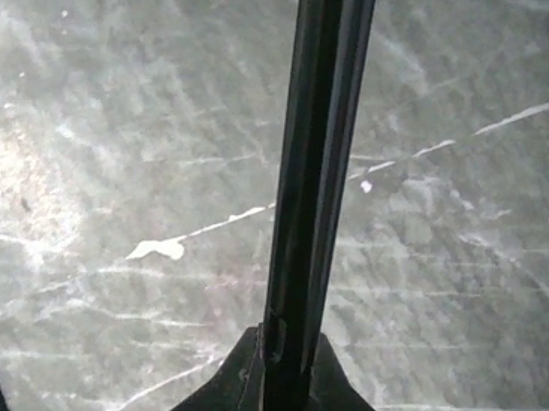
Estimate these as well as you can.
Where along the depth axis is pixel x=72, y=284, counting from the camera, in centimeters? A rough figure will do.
40
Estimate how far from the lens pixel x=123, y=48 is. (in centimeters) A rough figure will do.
41
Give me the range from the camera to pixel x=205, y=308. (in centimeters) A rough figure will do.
40
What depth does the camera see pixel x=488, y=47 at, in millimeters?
408
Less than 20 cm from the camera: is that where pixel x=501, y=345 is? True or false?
false
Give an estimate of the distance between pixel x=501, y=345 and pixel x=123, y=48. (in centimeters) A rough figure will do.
30
